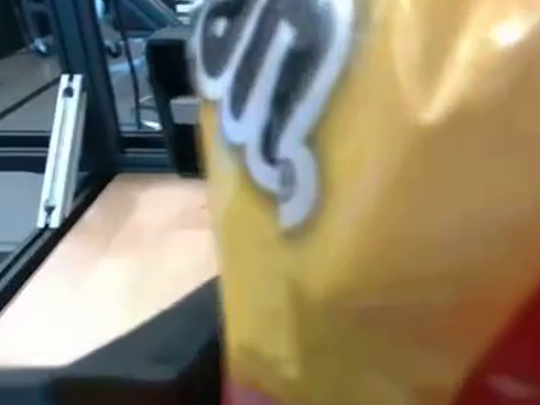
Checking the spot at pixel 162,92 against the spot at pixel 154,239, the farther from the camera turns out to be the spot at pixel 154,239.
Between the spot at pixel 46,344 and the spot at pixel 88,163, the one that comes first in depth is the spot at pixel 46,344.
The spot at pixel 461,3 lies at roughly 0.044 m from the camera.
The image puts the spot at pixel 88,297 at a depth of 0.385 m.
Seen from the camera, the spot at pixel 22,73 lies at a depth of 3.335 m.
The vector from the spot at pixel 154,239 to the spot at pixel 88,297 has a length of 0.078 m.
